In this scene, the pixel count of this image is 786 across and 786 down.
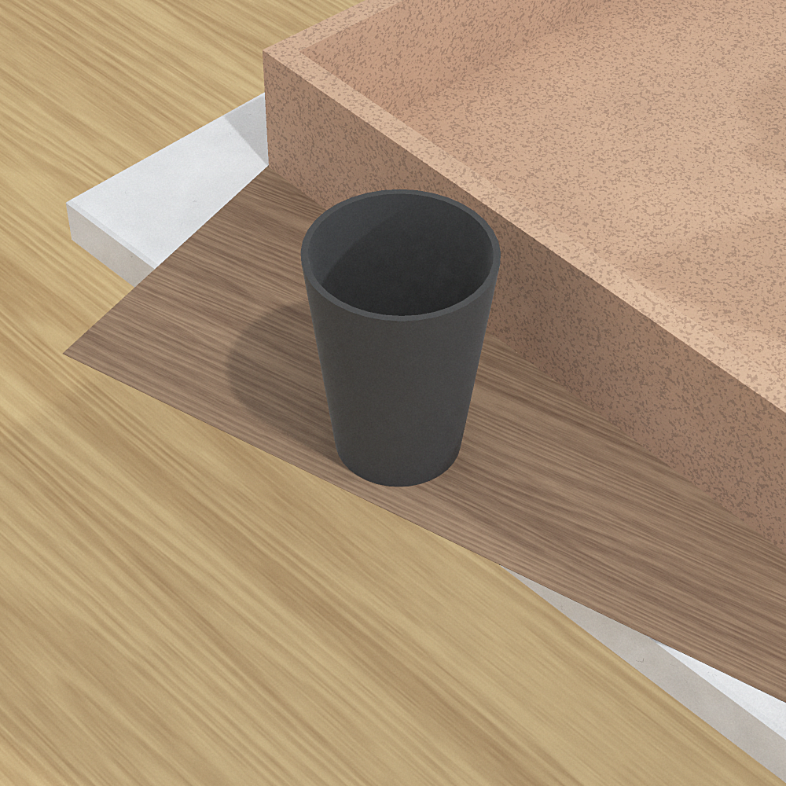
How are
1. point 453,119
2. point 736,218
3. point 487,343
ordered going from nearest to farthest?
point 487,343 < point 736,218 < point 453,119

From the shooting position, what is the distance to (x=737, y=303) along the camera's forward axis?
2.812 ft

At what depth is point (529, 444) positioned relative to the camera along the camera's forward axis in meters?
0.794

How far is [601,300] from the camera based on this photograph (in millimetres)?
764

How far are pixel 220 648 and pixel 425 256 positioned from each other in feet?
2.714

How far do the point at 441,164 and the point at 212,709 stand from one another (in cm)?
77.8

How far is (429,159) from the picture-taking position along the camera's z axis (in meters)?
0.819

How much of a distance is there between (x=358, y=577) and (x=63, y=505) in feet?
0.957

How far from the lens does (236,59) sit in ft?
7.027

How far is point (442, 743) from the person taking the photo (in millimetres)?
1453

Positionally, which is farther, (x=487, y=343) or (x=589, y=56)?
(x=589, y=56)

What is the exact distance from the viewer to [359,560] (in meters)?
1.589

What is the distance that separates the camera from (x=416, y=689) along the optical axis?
1.490 metres

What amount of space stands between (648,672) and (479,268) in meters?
0.186

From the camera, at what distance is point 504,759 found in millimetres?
1442

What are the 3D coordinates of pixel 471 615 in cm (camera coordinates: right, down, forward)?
(7.0, 19.8, 154.6)

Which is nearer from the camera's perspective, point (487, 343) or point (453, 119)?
point (487, 343)

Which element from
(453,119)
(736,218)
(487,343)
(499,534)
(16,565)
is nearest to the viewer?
(499,534)

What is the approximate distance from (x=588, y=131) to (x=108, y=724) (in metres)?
0.748

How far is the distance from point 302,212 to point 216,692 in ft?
2.245

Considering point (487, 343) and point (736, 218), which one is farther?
point (736, 218)

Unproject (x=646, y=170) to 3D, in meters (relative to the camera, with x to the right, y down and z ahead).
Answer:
(0.136, -0.120, 0.931)

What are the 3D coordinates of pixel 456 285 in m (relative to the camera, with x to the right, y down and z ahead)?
(0.028, -0.047, 0.758)
